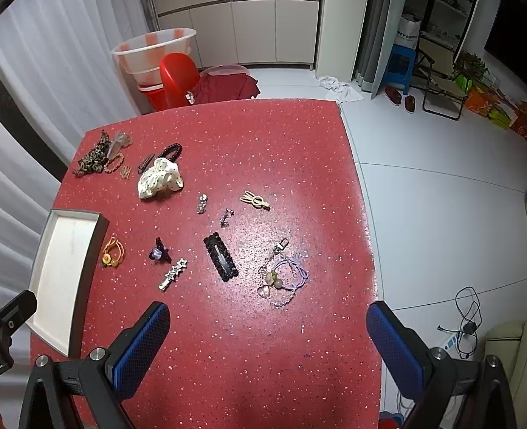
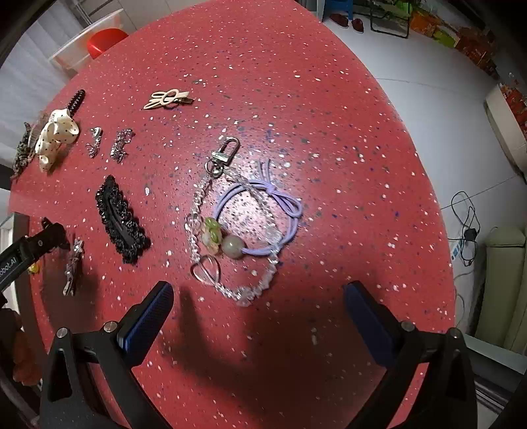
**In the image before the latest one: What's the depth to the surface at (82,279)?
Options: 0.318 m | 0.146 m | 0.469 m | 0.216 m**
0.318 m

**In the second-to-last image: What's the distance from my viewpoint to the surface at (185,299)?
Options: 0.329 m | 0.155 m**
0.329 m

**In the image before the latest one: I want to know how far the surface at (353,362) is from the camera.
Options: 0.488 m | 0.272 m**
0.272 m

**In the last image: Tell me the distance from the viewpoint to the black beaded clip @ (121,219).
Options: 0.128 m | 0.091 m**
0.128 m

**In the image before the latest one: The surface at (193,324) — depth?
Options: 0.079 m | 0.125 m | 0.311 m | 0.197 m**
0.311 m

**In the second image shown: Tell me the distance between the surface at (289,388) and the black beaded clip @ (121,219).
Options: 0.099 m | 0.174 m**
0.174 m

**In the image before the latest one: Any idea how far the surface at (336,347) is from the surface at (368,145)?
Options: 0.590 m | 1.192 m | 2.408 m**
1.192 m

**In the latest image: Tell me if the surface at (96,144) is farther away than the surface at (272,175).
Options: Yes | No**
Yes

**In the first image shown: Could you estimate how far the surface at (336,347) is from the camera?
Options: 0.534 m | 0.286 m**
0.286 m

